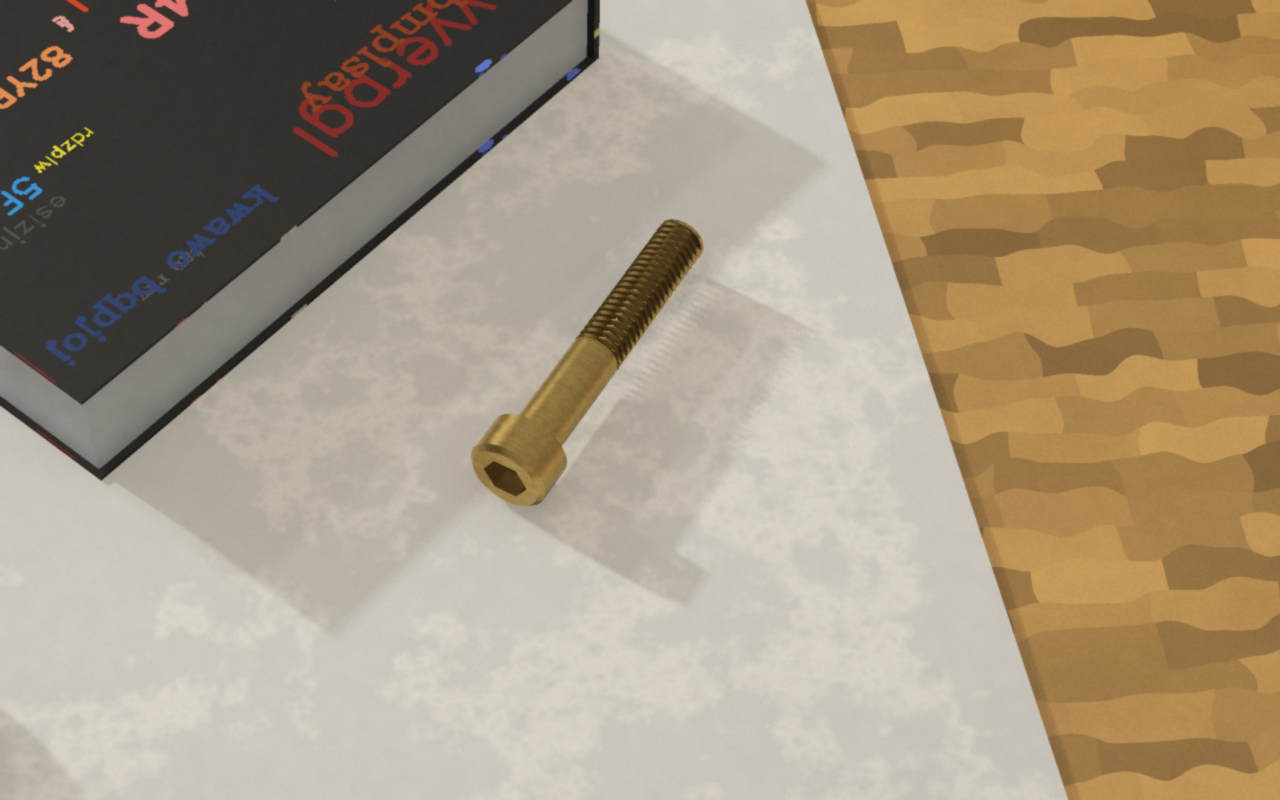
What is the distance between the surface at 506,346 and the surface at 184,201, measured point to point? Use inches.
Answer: 3.1
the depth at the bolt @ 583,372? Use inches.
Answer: 20.7
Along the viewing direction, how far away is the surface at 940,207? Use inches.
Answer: 22.9
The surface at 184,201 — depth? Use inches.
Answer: 21.1
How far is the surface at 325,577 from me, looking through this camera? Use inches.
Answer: 20.1
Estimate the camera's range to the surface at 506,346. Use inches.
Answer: 21.6
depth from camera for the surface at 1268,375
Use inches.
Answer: 21.8
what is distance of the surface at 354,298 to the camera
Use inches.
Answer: 21.9
